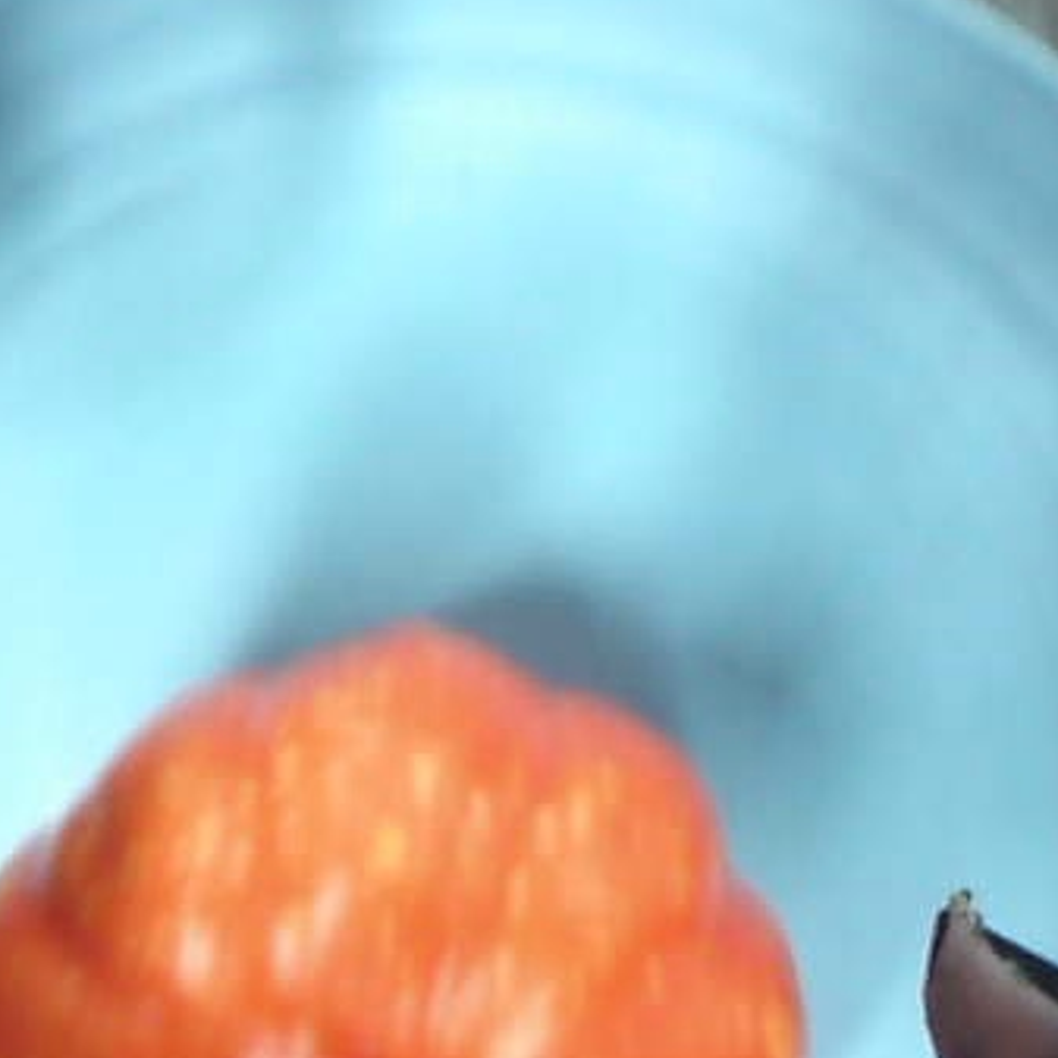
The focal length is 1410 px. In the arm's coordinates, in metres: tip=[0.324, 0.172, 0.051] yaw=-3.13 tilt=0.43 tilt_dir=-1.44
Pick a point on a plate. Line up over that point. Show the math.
Plate: at (676, 309)
Where the gripper would land: (438, 947)
Offset right in the image ≈ 0.026 m
Offset up in the image ≈ 0.071 m
Image right, in the arm's axes = (cos(yaw), sin(yaw)) = (cos(-3.13), sin(-3.13)) = (-1.000, -0.012)
Image up, in the arm's axes = (-sin(yaw), cos(yaw)) = (0.012, -1.000)
Move = offset right × image right + offset up × image up = 0.026 × (-1.000, -0.012) + 0.071 × (0.012, -1.000) = (-0.025, -0.071) m
New position = tip + move = (0.324, 0.172) + (-0.025, -0.071) = (0.299, 0.101) m
Distance to move = √((-0.025)² + (-0.071)²) = 0.075 m
Lined up before the move (within 0.02 m)? 0.075 ≥ 0.02, so no
